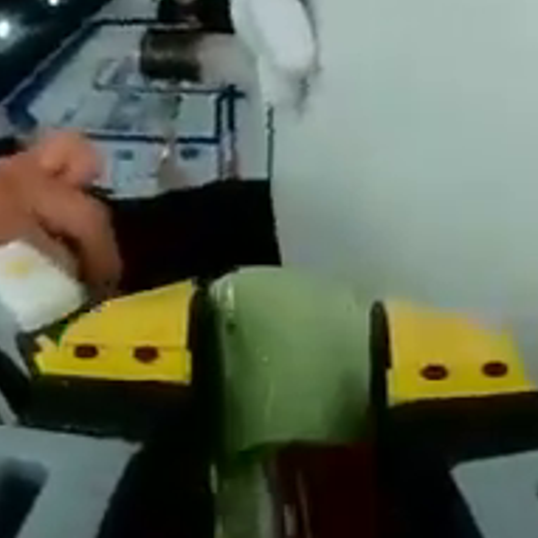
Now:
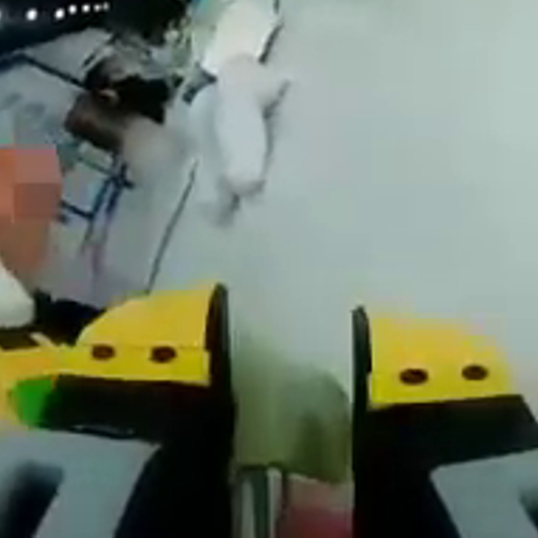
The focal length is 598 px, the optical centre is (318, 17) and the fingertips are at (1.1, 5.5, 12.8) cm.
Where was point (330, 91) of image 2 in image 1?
out of view
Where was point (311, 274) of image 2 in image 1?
[370, 154]
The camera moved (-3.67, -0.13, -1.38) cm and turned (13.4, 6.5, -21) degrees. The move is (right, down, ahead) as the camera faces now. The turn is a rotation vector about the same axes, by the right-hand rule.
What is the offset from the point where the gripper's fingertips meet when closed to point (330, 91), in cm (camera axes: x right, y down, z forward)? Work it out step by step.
In image 1: out of view, so can't triangulate
Depth ~ 39.2 cm
Right of the camera = (x - centre x) * depth / focal length = (330 - 318) * 39.2 / 598 = 0.8 cm
Down from the camera = (y - centre y) * depth / focal length = (91 - 17) * 39.2 / 598 = 4.9 cm
From the fingertips = (right, down, depth) - fingertips = (0.8, 4.9, 39.2) - (1.1, 5.5, 12.8) = (-0.3, -0.6, 26.4) cm
Between the fingers? no
